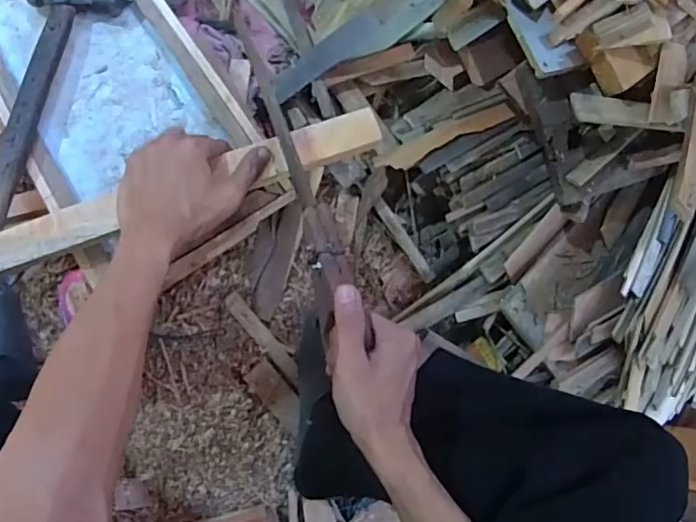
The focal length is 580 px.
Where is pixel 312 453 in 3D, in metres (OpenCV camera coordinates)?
(-0.037, 0.246, 0.708)

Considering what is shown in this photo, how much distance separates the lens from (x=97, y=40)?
0.50 m

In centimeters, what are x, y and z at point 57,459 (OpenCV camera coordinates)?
(-12.7, 9.4, 22.7)

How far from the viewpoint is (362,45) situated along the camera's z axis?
705 mm

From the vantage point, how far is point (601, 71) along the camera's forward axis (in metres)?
0.62

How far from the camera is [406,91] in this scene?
819mm

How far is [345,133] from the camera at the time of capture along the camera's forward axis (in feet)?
1.64

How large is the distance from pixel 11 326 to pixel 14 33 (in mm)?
350

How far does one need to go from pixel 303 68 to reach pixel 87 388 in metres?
0.60

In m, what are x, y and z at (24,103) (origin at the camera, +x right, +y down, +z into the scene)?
(-0.288, -0.143, 0.447)

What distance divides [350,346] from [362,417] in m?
0.05

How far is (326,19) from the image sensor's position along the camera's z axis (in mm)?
807

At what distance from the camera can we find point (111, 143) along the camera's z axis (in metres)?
0.49

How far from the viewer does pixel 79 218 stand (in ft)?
1.45

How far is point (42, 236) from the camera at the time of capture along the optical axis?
0.43 metres

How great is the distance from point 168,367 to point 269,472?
0.20m
